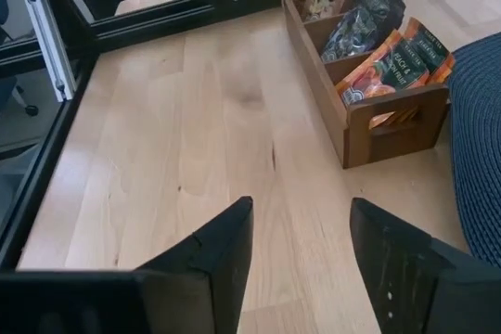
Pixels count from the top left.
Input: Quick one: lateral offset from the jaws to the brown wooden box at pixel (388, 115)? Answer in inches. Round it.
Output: Looks like 3 in to the right.
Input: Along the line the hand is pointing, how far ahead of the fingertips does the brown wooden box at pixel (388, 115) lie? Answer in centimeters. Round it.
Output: 12 cm from the fingertips.
